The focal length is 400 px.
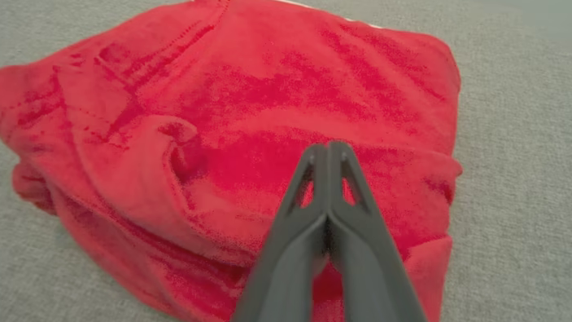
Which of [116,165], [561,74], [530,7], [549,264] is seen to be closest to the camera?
[116,165]

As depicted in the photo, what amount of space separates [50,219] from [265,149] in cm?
10.4

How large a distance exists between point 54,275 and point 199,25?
0.117m

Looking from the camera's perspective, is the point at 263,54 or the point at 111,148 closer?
the point at 111,148

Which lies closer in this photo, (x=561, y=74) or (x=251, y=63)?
(x=251, y=63)

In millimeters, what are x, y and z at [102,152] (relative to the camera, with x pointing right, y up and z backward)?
(-55, 3, -123)

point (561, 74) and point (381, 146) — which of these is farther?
point (561, 74)

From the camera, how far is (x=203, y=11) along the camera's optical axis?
18.2 cm

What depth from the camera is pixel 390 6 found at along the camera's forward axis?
31.5 centimetres

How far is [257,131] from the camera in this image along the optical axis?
0.147m

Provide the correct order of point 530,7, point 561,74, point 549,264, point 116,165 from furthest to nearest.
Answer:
point 530,7 > point 561,74 > point 549,264 > point 116,165

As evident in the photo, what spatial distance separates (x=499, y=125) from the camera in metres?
0.214

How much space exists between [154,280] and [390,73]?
0.118 metres

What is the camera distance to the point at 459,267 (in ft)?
0.531

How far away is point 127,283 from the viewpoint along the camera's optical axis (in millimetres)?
143

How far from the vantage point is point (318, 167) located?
0.093 meters

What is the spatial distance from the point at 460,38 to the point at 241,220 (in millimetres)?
244

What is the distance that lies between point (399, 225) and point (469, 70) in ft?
0.536

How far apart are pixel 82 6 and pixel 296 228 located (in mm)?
297

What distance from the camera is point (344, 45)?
0.172m

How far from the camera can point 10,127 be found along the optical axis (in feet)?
0.419

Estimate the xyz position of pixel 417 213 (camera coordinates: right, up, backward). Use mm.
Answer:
(44, -18, -134)

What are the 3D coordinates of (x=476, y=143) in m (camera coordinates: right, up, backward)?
(0.100, 0.009, -0.204)
